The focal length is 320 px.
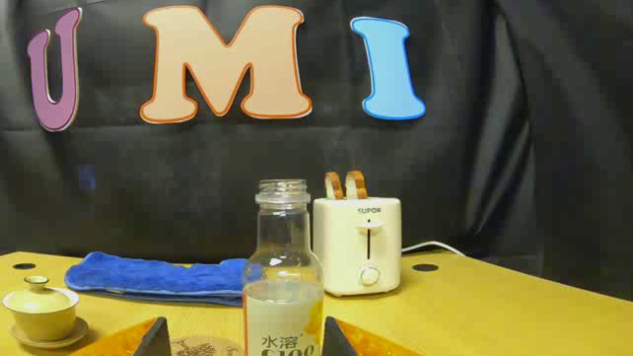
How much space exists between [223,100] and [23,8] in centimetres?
89.1

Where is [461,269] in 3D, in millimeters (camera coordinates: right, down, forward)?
(362, 241, 676)

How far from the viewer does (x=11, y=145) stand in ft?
1.924

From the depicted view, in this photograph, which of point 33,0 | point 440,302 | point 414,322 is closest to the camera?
point 414,322

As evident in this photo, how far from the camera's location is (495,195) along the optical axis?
2.790 feet

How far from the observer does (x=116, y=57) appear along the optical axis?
0.643 meters

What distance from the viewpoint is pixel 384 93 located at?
80.6 cm

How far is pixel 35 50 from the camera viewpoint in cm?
58.6

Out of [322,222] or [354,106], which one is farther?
[354,106]

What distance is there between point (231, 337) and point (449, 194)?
28.13 inches

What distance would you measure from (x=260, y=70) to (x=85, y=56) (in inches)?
19.49

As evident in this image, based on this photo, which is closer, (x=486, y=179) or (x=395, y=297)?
(x=395, y=297)

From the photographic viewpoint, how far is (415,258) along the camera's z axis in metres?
0.812

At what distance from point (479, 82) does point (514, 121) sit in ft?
0.575

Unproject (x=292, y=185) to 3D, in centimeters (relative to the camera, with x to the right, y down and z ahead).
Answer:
(-2.0, 0.7, 25.7)

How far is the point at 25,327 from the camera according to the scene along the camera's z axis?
19.8 centimetres

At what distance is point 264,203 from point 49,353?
1.084 ft

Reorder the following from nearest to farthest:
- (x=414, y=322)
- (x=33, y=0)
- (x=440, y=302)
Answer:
(x=414, y=322), (x=440, y=302), (x=33, y=0)

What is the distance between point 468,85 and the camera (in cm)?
84.5

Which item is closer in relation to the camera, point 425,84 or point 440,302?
point 440,302

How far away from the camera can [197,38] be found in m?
0.701

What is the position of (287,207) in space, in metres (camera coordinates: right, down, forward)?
(-0.023, 0.027, 0.254)

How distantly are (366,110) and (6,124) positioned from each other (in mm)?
1061
